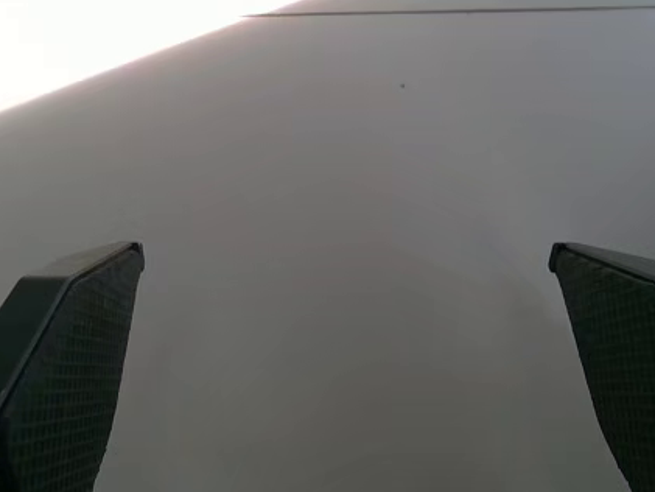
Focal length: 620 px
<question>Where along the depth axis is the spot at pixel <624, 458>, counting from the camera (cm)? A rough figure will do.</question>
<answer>Maybe 8 centimetres.</answer>
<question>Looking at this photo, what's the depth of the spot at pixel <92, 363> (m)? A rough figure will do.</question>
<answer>Its depth is about 0.08 metres.</answer>
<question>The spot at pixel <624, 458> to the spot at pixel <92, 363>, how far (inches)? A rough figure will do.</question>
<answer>Looks like 3 inches.</answer>
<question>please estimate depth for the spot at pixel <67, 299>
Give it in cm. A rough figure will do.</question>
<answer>Somewhere near 7 centimetres.</answer>
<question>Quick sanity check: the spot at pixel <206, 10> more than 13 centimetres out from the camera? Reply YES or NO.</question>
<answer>YES.</answer>
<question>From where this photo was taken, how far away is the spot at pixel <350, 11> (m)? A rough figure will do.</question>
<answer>Maybe 0.21 metres.</answer>
